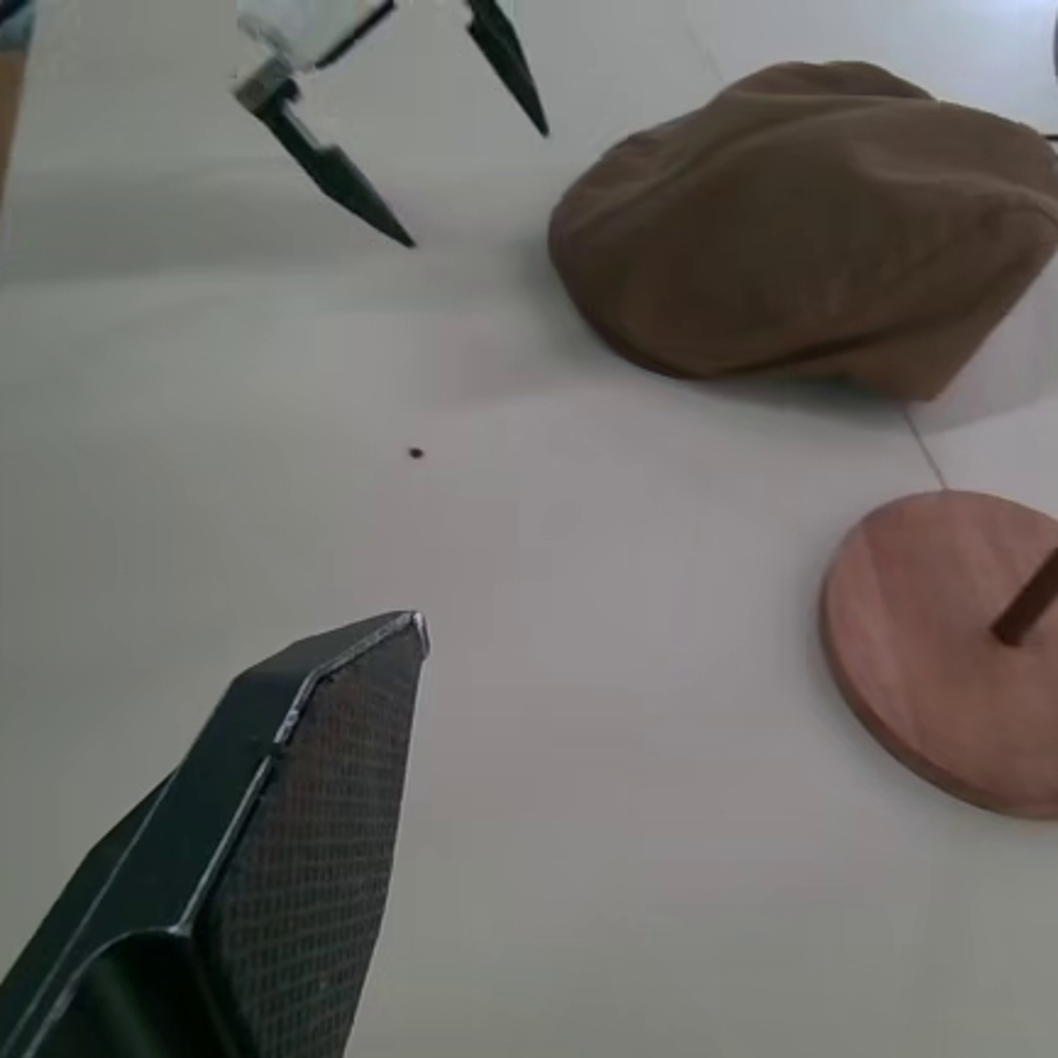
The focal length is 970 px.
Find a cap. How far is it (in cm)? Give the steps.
Position in the image: (824, 221)
Endpoints: (563, 198), (1057, 249)
Size in the image = √((1057 − 563)² + (249 − 198)²) = 497 px
Real size ≈ 22.8 cm
Distance from the camera = focal length × real size ÷ size in the image = 970 × 22.8 ÷ 497 = 44.5 cm
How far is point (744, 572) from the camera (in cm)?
37.7
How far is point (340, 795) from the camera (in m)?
0.078
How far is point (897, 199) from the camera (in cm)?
40.5
